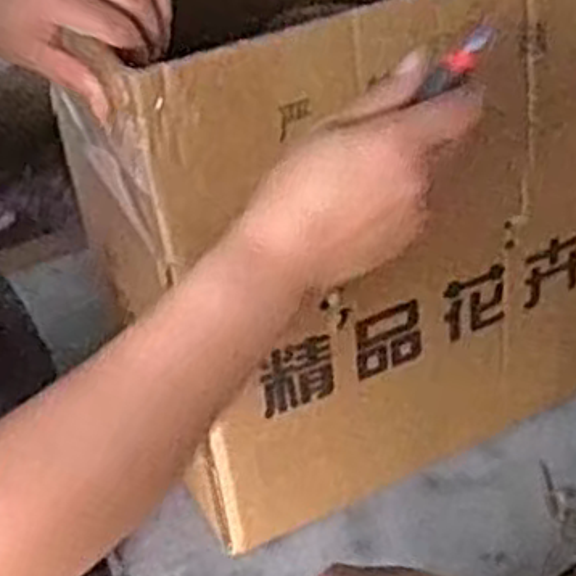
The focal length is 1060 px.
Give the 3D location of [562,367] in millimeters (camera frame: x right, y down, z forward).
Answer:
(241, 70, 919)

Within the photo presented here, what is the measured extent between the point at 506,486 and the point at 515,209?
24.8 cm

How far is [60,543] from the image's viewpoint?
514mm

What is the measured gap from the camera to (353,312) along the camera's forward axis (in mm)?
780

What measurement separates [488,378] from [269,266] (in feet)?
1.333

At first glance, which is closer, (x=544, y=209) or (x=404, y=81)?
(x=404, y=81)

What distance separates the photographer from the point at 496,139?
2.482 feet

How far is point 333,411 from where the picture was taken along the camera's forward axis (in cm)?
81.9

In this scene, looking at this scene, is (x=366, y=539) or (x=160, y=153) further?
(x=366, y=539)

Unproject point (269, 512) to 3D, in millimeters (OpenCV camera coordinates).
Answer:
(-15, 180, 853)

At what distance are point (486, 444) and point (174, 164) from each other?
16.72 inches

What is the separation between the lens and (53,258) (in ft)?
4.064

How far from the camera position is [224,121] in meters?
0.654

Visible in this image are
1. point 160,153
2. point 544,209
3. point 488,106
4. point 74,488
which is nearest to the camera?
point 74,488

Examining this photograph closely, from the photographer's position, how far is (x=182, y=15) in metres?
0.846

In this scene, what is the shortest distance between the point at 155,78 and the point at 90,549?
271mm

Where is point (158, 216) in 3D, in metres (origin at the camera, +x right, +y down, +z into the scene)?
(-0.081, -0.045, 0.669)

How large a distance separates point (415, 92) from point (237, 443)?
1.136ft

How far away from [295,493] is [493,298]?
8.81 inches

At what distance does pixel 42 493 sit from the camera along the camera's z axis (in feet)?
1.647

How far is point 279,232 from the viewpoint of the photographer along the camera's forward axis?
0.525 metres

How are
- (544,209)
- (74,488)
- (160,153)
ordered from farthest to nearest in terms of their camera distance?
(544,209) > (160,153) > (74,488)

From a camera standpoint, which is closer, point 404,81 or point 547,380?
point 404,81
